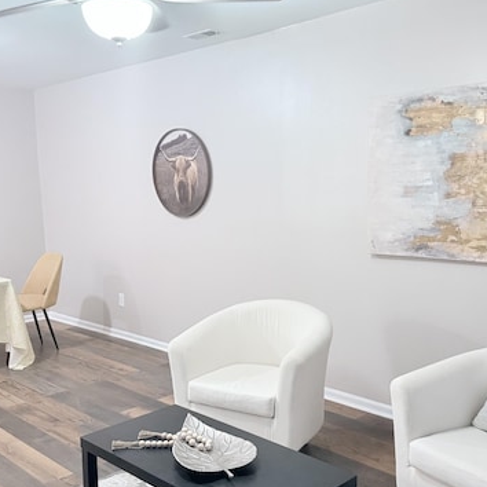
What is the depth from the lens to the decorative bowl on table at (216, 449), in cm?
205.8
